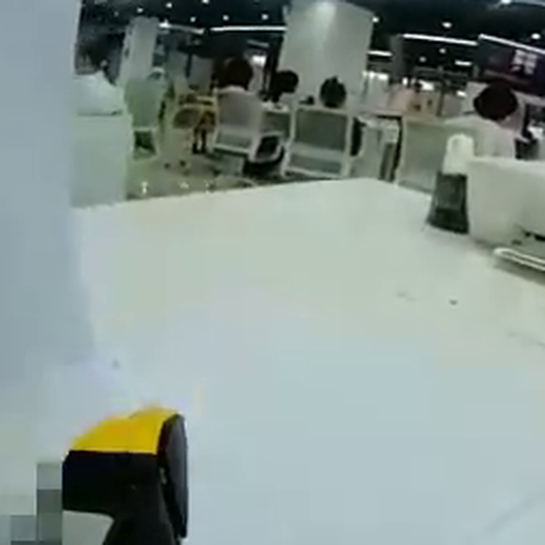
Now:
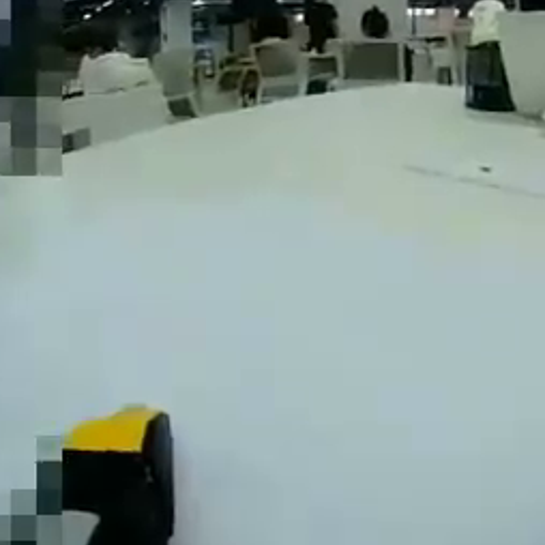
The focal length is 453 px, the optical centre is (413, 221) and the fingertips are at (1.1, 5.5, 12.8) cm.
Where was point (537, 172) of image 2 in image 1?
[481, 303]
